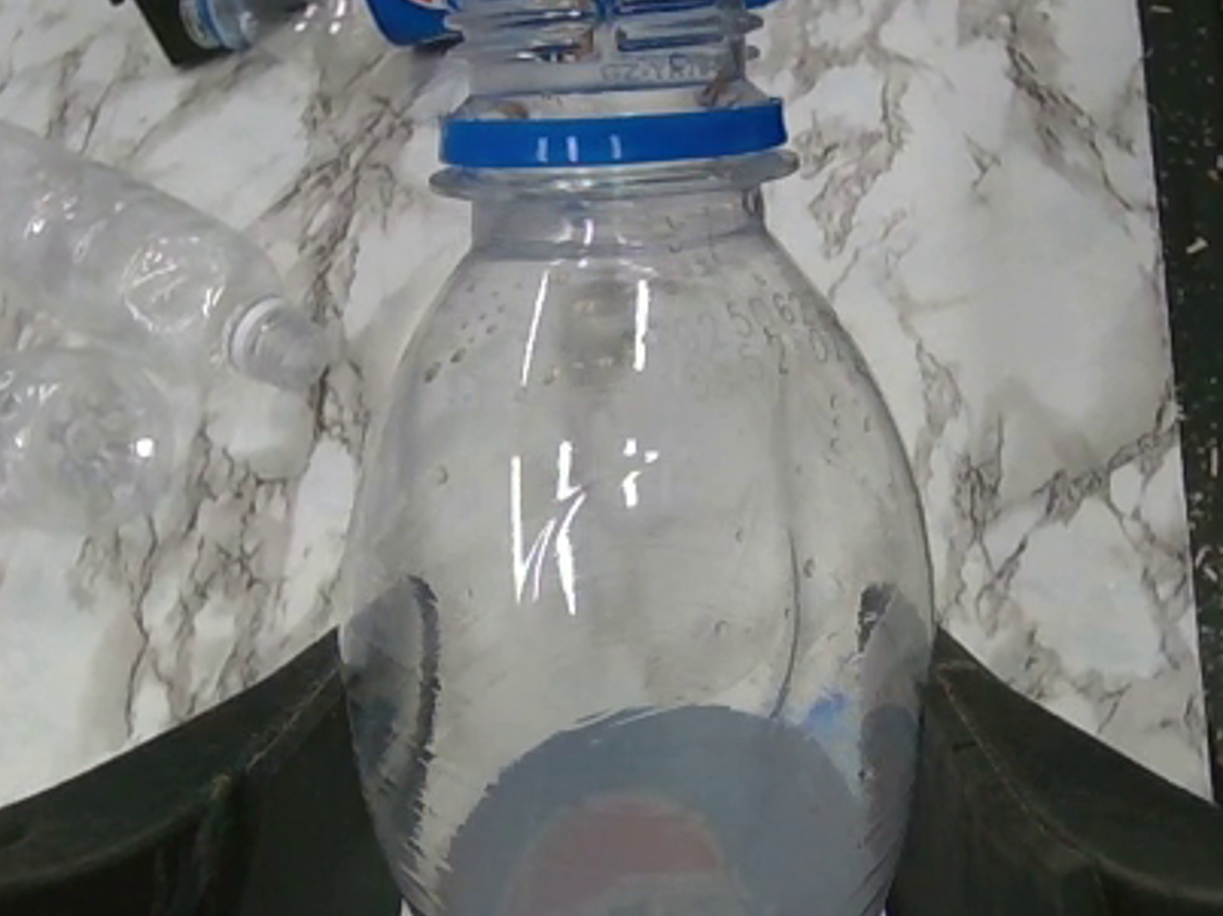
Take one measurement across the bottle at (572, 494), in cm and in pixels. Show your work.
Actual size ≈ 5.3 cm
Endpoints: (360, 494), (914, 494)
Apparent size = 914 - 360 = 554 px
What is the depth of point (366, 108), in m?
0.535
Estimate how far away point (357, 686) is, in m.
0.110
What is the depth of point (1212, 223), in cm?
42.8
